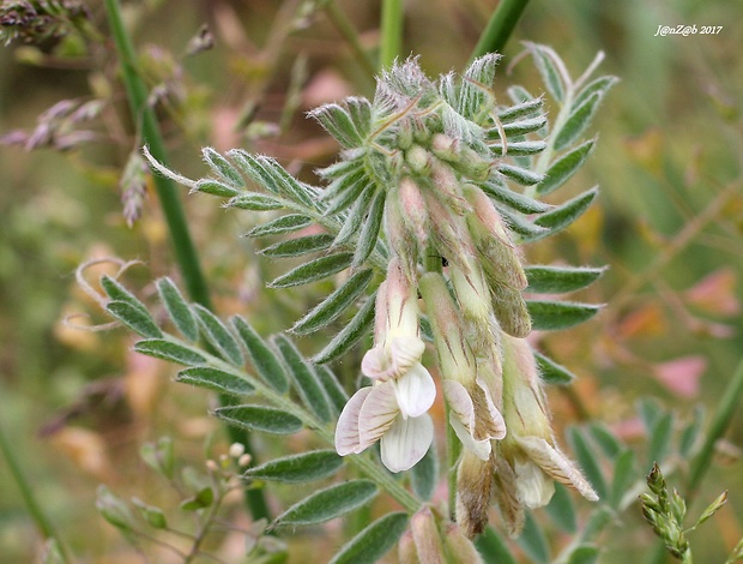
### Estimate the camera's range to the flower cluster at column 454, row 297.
It's about 7.1 inches away.

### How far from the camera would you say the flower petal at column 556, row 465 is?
Roughly 6.7 inches.

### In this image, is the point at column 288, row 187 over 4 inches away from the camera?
Yes

